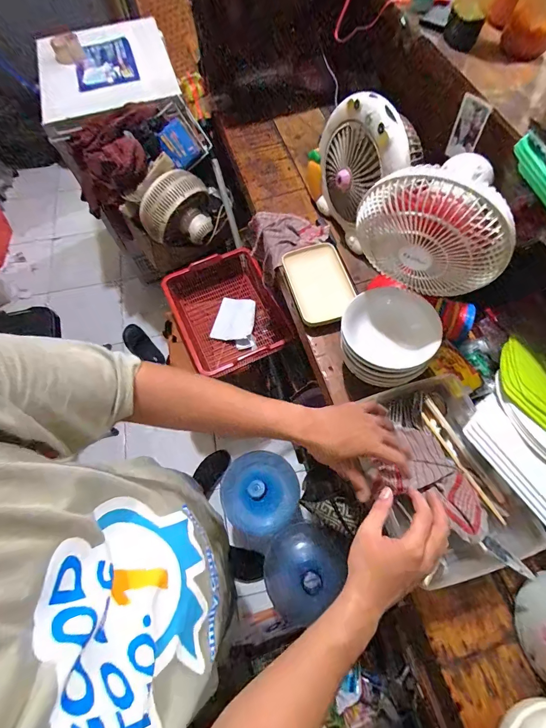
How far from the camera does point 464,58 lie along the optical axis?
56.0cm

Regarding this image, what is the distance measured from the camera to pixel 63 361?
33.4 centimetres

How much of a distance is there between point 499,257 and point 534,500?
344 millimetres

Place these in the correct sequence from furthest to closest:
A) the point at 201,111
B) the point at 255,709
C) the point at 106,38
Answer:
the point at 106,38 > the point at 201,111 > the point at 255,709

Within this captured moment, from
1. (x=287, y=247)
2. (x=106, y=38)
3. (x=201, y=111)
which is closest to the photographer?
(x=287, y=247)

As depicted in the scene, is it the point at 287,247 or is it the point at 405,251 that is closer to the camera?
the point at 405,251

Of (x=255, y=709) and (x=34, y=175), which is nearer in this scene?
(x=255, y=709)

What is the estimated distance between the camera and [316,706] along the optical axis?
12.82 inches

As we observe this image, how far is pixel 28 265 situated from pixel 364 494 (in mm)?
2237

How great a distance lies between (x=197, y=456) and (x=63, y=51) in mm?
1623

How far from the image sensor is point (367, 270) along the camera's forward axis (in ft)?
2.416

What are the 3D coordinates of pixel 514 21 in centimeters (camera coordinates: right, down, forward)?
(37.5, -53.2, 51.8)

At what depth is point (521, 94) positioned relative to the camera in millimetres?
489

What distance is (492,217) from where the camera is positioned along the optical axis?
0.397 metres

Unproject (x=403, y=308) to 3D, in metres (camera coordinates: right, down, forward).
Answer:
(0.227, -0.097, 0.582)

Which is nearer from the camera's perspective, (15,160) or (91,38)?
(91,38)

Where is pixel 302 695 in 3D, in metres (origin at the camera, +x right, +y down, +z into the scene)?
(0.029, 0.325, 0.327)

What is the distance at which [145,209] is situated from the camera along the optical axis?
1051mm

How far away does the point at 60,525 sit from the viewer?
0.248 meters

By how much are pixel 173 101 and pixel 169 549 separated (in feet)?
4.089

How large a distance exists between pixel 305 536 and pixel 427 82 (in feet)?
3.779

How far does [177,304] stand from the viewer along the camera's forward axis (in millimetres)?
1134

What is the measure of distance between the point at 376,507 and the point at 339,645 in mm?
147
